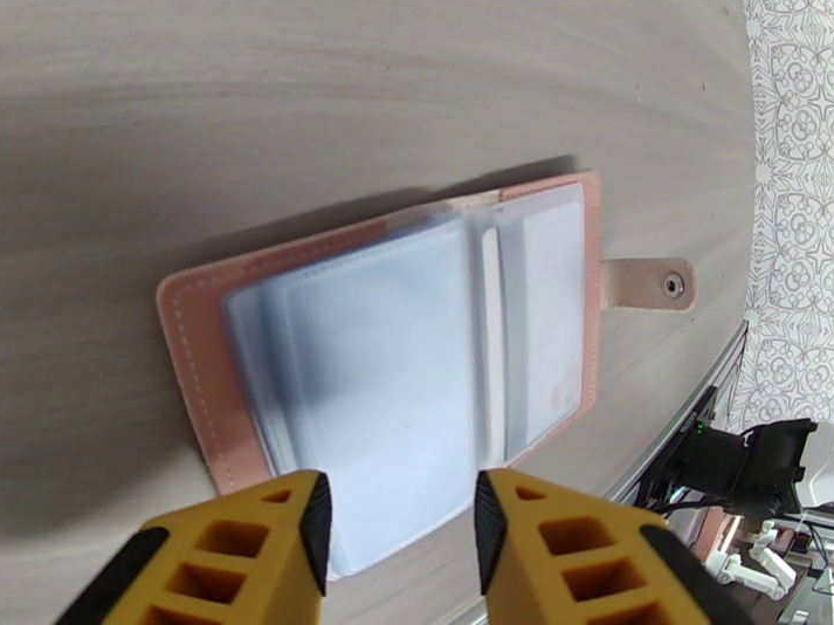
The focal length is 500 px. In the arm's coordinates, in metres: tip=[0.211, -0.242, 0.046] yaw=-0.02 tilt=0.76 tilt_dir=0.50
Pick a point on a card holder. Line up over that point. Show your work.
Card holder: at (197, 323)
Where the gripper would land: (323, 451)
Error right in the image ≈ -0.026 m
Error up in the image ≈ 0.034 m
Image right, in the arm's axes = (cos(yaw), sin(yaw)) = (cos(-0.02), sin(-0.02)) = (1.000, -0.020)
Image up, in the arm's axes = (-sin(yaw), cos(yaw)) = (0.020, 1.000)
Move = error right × image right + error up × image up = -0.026 × (1.000, -0.020) + 0.034 × (0.020, 1.000) = (-0.025, 0.035) m
Goal = tip + move = (0.211, -0.242) + (-0.025, 0.035) = (0.186, -0.207) m
Length of the move = √((-0.025)² + 0.035²) = 0.043 m
Lined up before moving (within 0.02 m)? 0.043 ≥ 0.02, so no
